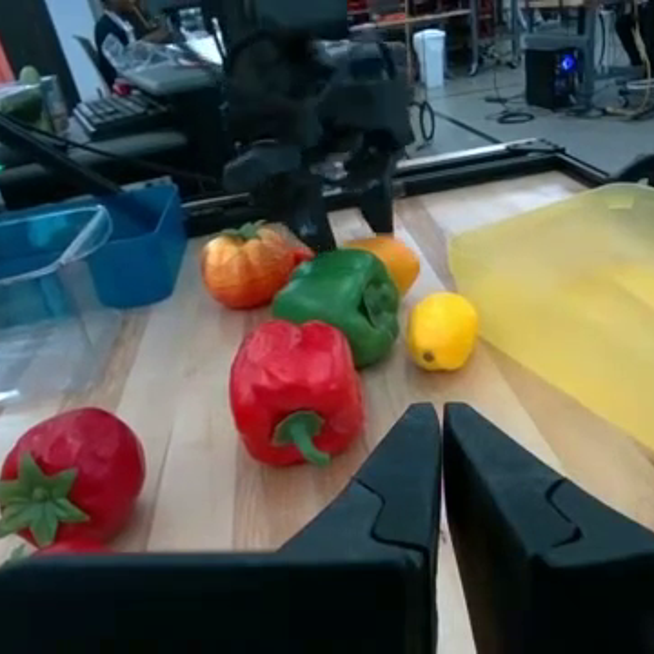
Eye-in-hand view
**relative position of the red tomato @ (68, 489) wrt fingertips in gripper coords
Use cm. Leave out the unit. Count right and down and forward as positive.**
(-15.8, 10.8, 13.2)

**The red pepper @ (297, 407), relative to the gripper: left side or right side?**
left

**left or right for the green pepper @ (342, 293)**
left

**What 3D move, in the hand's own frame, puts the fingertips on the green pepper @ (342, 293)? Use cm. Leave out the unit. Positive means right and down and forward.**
(-3.9, 5.5, 27.2)

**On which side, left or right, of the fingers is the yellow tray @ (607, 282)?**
right

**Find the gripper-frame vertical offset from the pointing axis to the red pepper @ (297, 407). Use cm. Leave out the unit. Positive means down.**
8.8

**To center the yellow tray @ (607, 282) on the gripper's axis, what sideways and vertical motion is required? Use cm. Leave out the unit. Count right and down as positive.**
(17.0, 7.5)

